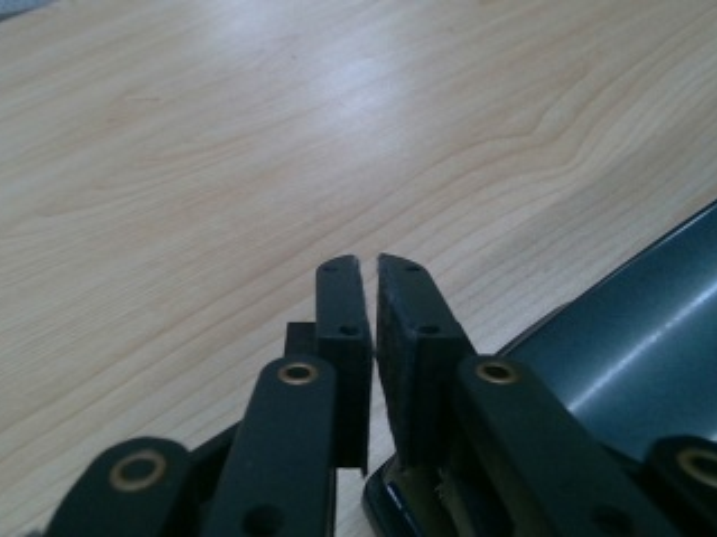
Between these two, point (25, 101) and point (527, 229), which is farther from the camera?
point (25, 101)

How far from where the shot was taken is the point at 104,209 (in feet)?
0.758

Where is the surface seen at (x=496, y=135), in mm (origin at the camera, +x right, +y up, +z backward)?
(67, 66, -246)

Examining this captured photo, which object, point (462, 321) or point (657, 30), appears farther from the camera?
point (657, 30)

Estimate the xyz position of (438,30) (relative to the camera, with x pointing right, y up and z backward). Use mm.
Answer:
(48, 147, -304)

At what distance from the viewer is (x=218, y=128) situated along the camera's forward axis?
0.262 metres

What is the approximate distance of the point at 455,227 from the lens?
0.214m

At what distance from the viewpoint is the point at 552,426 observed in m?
0.062

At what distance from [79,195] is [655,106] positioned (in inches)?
11.51

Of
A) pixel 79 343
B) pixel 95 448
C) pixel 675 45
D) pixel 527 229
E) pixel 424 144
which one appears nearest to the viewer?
pixel 95 448

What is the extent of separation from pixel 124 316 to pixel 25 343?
0.042 m

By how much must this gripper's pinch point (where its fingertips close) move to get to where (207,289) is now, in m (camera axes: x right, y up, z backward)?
(-0.064, -0.002, -0.087)

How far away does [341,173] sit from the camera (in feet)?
0.776

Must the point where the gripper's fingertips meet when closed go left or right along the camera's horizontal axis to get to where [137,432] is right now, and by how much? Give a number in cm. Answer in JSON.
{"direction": "left", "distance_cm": 7.9}

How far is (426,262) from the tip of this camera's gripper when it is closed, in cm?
9.5

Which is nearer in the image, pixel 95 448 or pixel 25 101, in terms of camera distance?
pixel 95 448

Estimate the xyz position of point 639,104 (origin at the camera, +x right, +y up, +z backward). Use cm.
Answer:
(13.9, 8.2, -25.3)

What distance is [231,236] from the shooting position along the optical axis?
8.57 inches

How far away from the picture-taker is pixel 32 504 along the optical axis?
15.4 centimetres

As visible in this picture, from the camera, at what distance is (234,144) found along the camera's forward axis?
0.254 m

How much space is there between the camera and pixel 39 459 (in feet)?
0.533

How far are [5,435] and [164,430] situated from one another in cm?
6.1

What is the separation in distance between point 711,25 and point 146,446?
35.5 cm

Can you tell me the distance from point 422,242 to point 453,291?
1.07 inches

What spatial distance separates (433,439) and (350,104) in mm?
220

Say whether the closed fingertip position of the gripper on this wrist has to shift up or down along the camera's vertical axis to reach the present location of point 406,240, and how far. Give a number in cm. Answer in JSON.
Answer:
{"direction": "up", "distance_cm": 1.9}

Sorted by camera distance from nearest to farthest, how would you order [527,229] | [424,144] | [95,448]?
[95,448]
[527,229]
[424,144]
